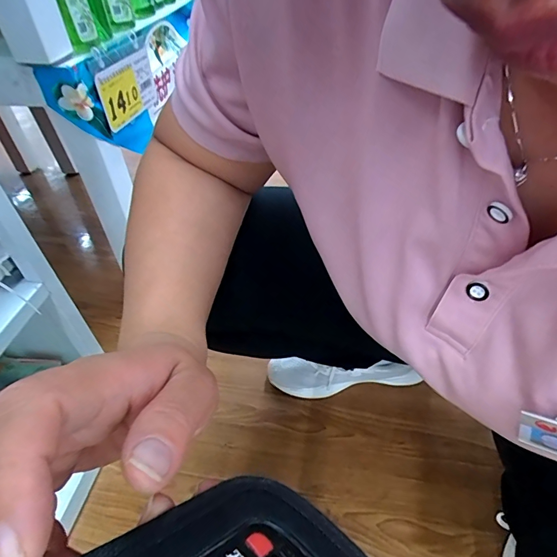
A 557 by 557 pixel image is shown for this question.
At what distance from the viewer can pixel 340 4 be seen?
0.181m

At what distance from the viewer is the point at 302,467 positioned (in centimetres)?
56.2

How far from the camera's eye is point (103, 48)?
0.516 m

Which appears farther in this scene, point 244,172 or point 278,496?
point 244,172

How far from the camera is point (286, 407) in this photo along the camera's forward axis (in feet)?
2.086

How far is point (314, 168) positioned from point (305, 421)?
0.478 metres

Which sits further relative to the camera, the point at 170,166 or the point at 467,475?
the point at 467,475

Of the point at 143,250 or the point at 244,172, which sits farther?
the point at 244,172

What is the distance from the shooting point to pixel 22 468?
9.8cm

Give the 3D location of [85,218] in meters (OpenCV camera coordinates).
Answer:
(-0.527, -0.164, 1.075)

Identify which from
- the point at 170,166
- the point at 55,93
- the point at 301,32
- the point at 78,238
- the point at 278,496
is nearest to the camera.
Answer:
the point at 278,496

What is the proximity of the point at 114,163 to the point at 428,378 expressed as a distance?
20.80 inches

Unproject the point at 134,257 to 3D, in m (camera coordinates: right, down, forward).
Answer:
(-0.101, -0.015, 0.274)

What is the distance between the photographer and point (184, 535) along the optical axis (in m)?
0.128

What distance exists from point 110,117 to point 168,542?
0.551 m

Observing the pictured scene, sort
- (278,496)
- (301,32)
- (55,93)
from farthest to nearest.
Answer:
(55,93) → (301,32) → (278,496)

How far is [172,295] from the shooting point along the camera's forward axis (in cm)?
24.1

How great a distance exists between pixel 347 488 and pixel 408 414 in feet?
0.493

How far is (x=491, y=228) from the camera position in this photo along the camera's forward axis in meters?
0.192

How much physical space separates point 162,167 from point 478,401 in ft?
0.910

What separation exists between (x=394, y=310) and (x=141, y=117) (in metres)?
0.545

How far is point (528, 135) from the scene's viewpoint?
17.0cm

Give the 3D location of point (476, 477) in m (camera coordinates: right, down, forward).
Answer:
(0.273, 0.274, 0.541)
